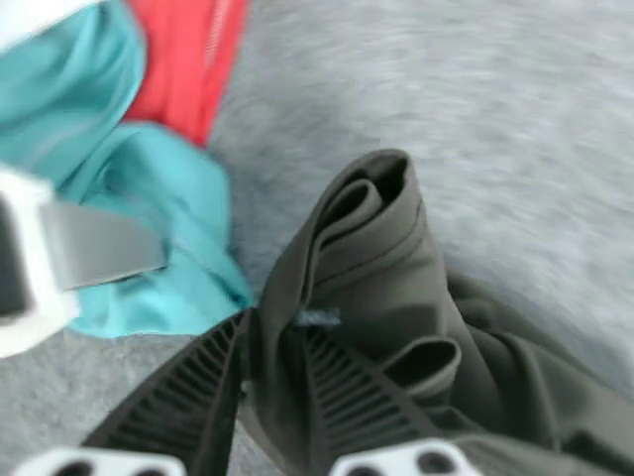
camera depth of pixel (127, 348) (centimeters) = 21.8
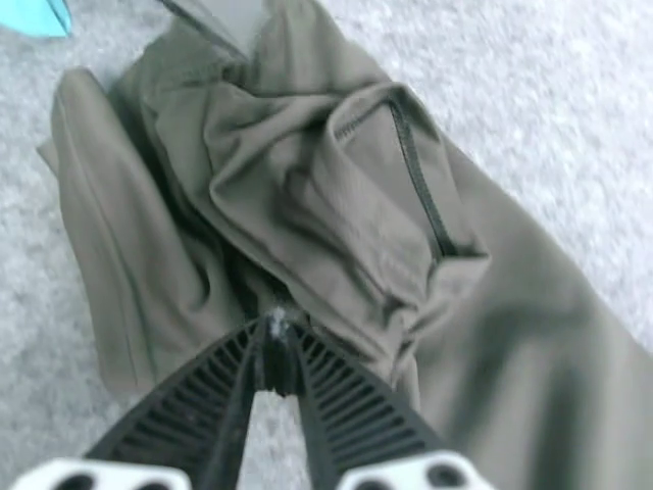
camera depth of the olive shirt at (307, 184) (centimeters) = 15.4
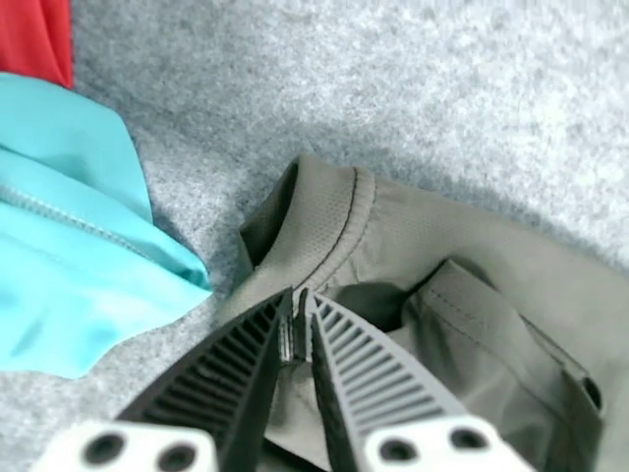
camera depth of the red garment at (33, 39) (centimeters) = 13.2
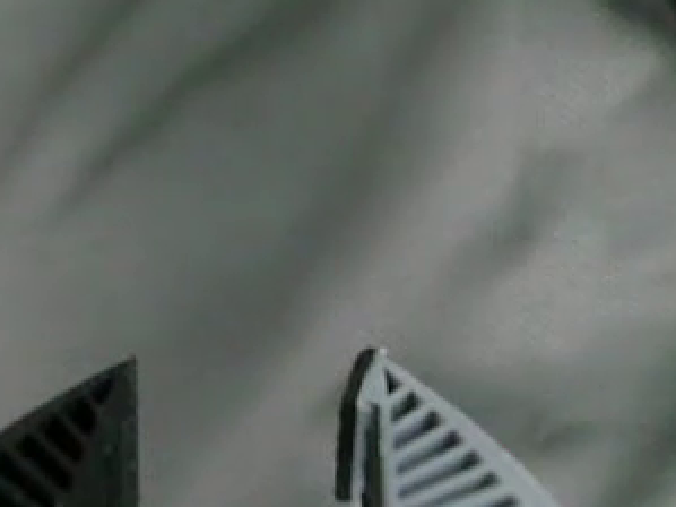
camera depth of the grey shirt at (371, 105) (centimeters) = 23.4
